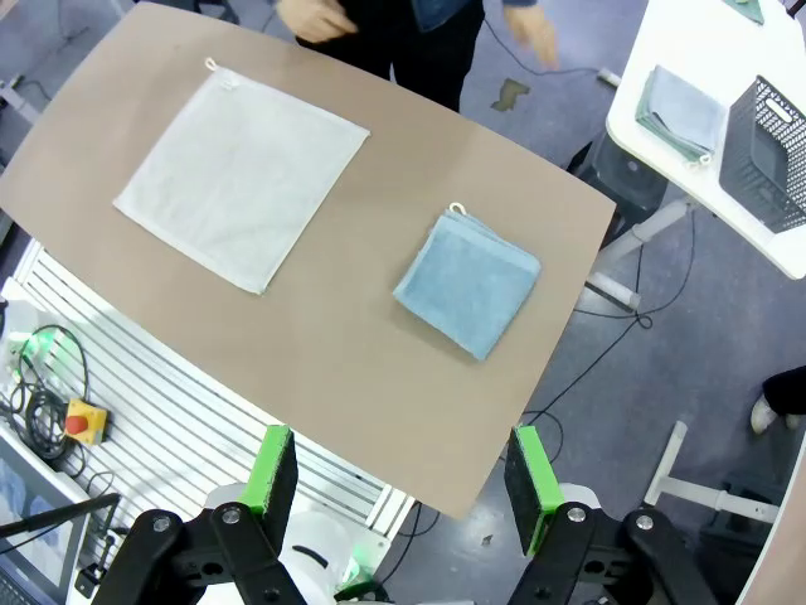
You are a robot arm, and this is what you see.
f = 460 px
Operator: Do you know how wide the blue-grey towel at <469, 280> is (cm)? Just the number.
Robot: 17.2
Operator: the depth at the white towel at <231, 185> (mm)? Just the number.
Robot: 724
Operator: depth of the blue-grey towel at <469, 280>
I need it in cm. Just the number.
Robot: 68.9
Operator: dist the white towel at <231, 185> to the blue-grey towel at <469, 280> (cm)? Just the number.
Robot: 43.0
